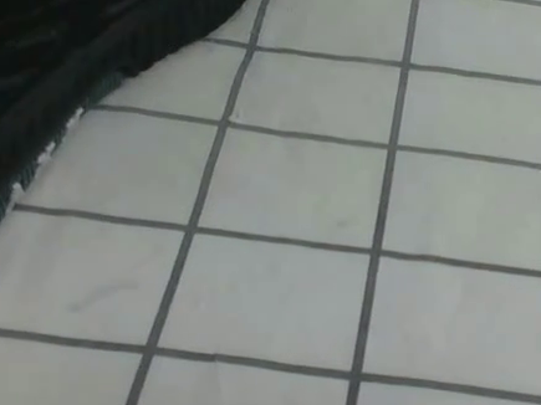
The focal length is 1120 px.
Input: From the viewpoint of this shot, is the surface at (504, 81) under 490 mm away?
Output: yes
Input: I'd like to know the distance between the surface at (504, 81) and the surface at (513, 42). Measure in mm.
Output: 19 mm
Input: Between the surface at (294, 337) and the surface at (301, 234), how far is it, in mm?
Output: 31 mm
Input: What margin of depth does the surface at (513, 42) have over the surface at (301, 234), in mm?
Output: 53 mm
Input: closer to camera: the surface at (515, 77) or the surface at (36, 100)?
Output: the surface at (36, 100)
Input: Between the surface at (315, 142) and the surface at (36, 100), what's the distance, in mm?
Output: 72 mm
